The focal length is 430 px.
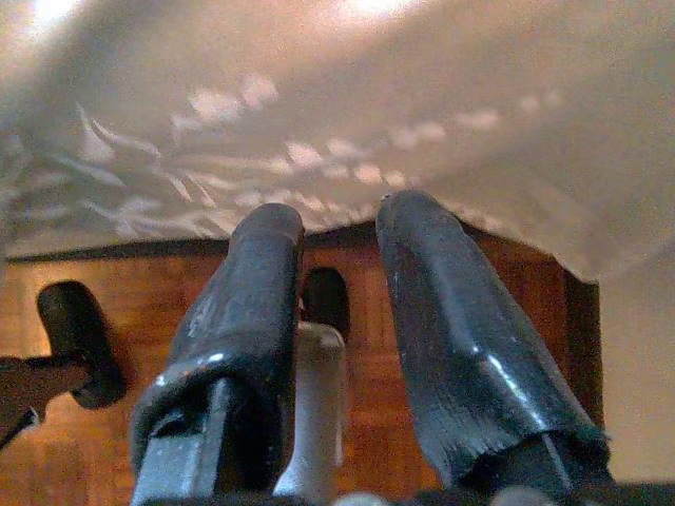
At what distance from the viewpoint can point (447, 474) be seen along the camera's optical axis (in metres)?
0.064

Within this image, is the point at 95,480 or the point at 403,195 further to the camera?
the point at 95,480

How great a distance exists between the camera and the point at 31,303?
62.5cm

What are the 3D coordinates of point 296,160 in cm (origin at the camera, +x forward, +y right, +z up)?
(21.7, -2.0, 4.5)

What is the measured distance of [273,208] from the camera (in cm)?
8.7

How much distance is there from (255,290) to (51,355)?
27.11 inches

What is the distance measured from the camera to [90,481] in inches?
25.63

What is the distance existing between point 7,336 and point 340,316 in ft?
1.602

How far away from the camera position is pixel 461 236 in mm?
73

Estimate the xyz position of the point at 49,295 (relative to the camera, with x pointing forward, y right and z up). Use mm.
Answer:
(620, -420, -69)

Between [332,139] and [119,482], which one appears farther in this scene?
[119,482]

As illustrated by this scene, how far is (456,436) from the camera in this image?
0.062m

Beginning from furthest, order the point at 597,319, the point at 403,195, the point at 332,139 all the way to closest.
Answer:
the point at 597,319
the point at 332,139
the point at 403,195

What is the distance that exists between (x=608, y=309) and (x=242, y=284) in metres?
0.638

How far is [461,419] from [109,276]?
2.213 feet

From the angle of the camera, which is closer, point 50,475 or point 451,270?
point 451,270

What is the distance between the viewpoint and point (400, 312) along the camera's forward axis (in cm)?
8.1

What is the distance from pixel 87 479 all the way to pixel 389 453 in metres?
0.469

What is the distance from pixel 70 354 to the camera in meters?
0.613

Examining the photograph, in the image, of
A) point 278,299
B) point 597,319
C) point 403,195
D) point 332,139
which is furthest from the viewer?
point 597,319

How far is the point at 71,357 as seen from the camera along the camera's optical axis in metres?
0.610

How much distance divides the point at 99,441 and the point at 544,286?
73.1 centimetres

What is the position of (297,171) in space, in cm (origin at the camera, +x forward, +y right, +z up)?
(22.6, -2.0, 4.1)
